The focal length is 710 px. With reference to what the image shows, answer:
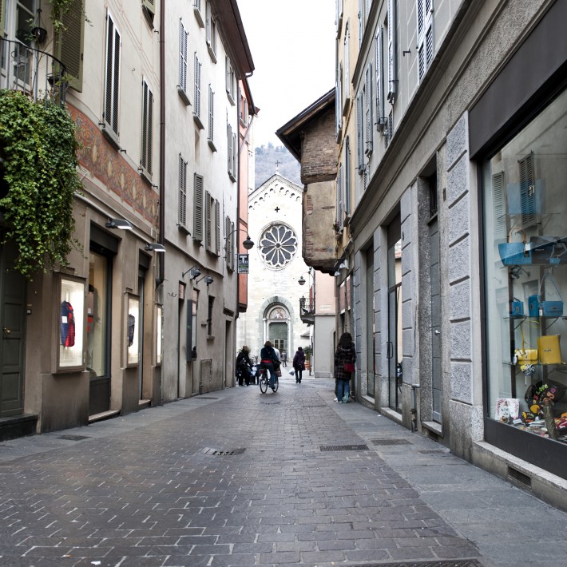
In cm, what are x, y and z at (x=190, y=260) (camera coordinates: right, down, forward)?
(-265, -65, 2014)

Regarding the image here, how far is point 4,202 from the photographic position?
800cm

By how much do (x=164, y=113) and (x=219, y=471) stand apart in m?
11.3

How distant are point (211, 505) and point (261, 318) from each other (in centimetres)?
5286

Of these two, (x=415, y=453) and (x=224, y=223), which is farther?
(x=224, y=223)

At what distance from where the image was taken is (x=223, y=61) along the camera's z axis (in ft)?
90.4

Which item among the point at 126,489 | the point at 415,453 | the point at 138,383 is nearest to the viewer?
the point at 126,489

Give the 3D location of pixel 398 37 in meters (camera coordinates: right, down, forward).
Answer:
(1.85, -3.94, 11.32)

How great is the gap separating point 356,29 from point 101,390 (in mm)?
11099

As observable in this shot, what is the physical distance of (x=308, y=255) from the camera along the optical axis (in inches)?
1041

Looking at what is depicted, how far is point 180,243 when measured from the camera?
61.1 feet

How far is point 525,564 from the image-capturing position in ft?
12.4

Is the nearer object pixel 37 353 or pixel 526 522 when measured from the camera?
pixel 526 522

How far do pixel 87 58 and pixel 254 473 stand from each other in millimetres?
7351

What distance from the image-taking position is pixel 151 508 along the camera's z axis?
536 cm

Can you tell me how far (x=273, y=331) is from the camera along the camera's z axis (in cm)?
5894

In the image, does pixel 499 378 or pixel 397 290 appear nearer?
pixel 499 378

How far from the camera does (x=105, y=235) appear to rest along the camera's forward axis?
12.2m

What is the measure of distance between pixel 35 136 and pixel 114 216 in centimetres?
424

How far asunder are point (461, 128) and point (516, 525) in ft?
14.6

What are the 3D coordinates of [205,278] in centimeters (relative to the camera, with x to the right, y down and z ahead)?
(-249, -17, 2267)

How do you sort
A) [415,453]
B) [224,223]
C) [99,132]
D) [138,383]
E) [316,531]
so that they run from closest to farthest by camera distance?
1. [316,531]
2. [415,453]
3. [99,132]
4. [138,383]
5. [224,223]

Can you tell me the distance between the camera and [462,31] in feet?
24.3
